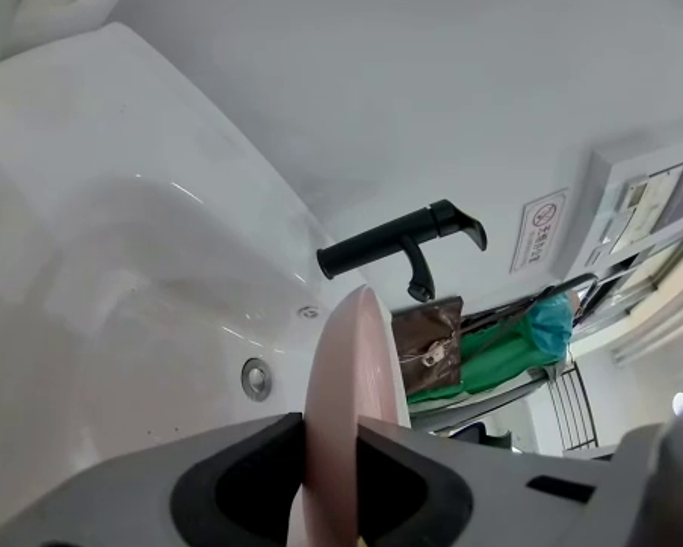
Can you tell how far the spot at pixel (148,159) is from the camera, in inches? 5 in
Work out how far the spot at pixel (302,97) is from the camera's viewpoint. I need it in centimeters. 22 cm
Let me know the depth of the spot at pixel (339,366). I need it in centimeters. 9 cm
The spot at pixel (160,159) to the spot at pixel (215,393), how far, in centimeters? 23 cm
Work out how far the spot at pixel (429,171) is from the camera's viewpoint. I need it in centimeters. 33 cm
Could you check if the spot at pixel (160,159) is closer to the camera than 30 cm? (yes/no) Yes
